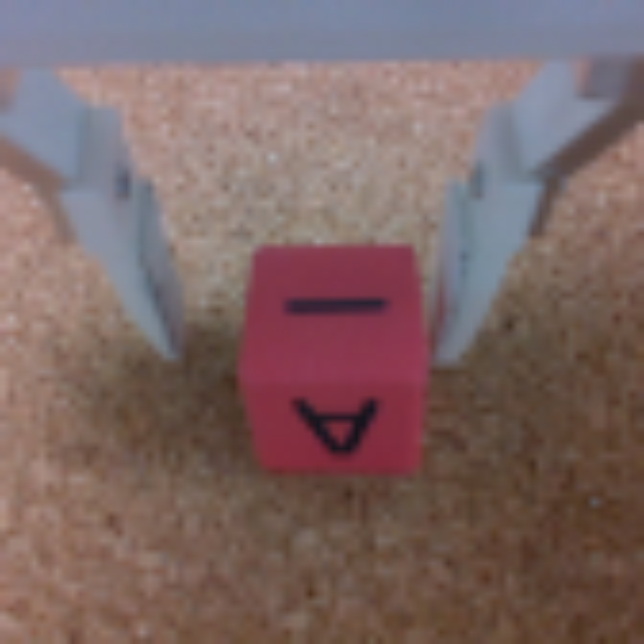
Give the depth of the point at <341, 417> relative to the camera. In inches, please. 6.1 inches
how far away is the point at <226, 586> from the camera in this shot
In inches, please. 6.3 inches
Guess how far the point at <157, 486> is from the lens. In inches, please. 6.9 inches
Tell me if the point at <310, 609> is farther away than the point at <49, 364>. no
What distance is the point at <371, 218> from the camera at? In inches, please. 8.8 inches
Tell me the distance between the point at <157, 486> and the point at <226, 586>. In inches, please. 1.1 inches
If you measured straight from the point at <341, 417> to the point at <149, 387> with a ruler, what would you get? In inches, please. 2.2 inches
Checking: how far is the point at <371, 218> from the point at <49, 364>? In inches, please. 3.6 inches
